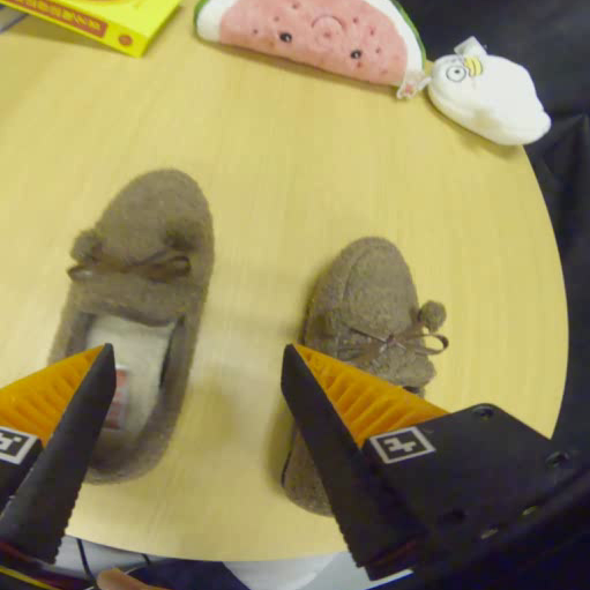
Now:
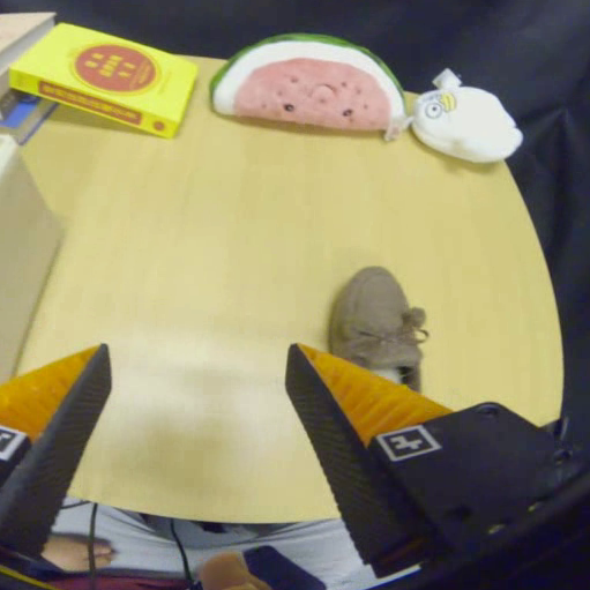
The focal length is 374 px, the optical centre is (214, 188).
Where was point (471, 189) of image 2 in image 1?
[489, 171]
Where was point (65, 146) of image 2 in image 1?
[15, 57]
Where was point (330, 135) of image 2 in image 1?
[332, 81]
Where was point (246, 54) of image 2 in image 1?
out of view
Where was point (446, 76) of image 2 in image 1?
[470, 44]
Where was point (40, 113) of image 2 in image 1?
[0, 24]
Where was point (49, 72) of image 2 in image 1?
out of view
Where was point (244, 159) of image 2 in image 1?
[222, 90]
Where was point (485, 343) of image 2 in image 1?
[494, 354]
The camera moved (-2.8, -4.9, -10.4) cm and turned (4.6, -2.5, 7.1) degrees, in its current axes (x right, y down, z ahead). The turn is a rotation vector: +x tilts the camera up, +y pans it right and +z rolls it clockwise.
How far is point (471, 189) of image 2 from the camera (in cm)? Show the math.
Match in image 1: (489, 171)
Lens distortion: too large to triangulate
Estimated depth ≈ 51.5 cm
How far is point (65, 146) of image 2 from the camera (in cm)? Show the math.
Match in image 1: (15, 57)
Lens distortion: too large to triangulate
Estimated depth ≈ 50.7 cm
